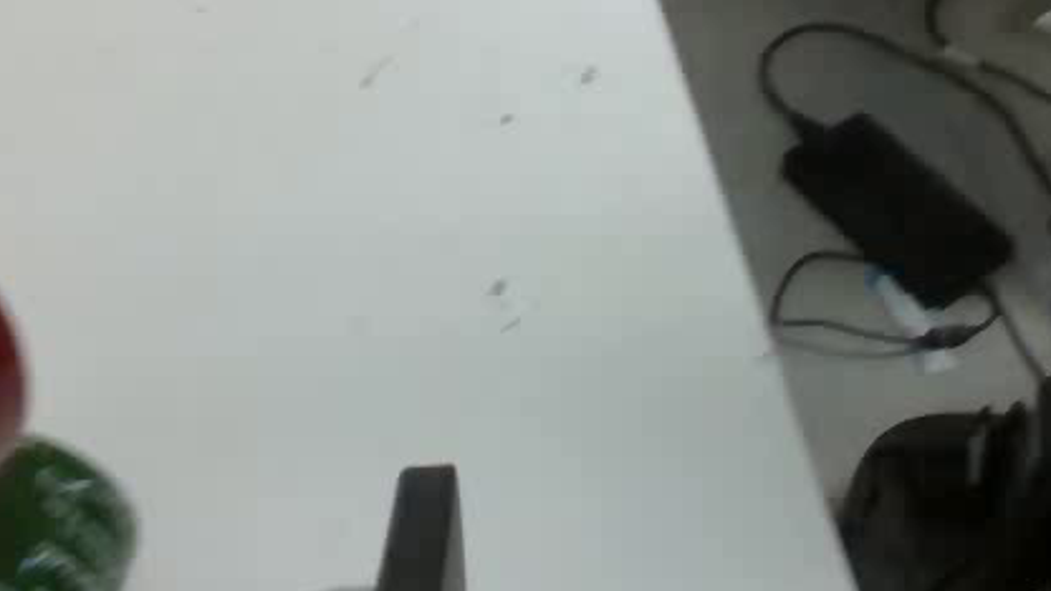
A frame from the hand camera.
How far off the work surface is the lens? It's 0.516m up.
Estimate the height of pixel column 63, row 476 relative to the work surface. It's 0.114m up.
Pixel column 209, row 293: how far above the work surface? It's 0.000m up.
